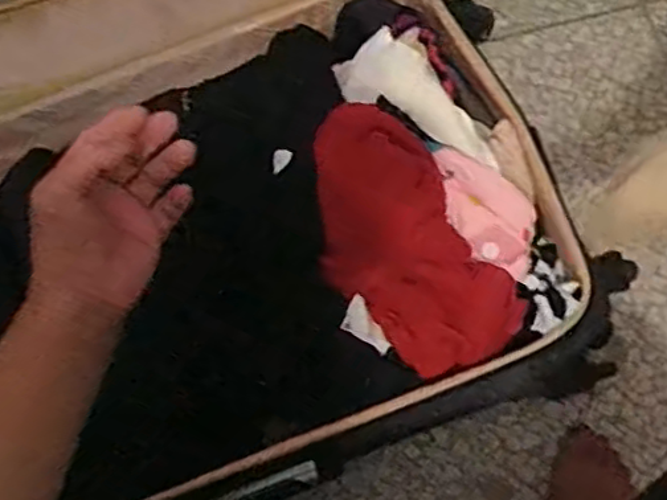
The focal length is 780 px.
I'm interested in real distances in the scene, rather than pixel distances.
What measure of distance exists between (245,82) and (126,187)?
1.511 ft

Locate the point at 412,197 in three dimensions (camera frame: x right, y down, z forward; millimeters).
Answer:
(75, -49, 739)

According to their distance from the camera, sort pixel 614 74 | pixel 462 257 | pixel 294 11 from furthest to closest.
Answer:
pixel 614 74 → pixel 294 11 → pixel 462 257

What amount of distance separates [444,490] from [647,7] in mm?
702

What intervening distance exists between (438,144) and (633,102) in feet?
1.310

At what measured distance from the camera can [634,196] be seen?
1.795ft

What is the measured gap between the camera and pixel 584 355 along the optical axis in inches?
34.55

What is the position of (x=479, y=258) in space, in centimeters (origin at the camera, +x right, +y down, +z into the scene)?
(13.3, 0.8, 70.8)

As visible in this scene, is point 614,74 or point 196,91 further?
point 614,74

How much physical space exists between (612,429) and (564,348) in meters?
0.108

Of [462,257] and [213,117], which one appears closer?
[462,257]

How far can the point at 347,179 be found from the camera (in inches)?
30.31

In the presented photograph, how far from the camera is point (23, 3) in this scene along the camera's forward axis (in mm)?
1054

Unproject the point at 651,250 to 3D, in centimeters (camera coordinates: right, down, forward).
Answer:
(38.0, 0.1, 92.8)

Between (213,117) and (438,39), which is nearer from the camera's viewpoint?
(438,39)

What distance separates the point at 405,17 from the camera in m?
0.761

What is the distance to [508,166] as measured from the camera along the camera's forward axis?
74.4 centimetres

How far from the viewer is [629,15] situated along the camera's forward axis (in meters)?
1.070

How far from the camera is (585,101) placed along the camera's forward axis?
1.024 meters

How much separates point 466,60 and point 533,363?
34.6 centimetres

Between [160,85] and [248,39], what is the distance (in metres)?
0.114

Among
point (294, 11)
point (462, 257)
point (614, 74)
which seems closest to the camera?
point (462, 257)

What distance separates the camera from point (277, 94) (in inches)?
37.77
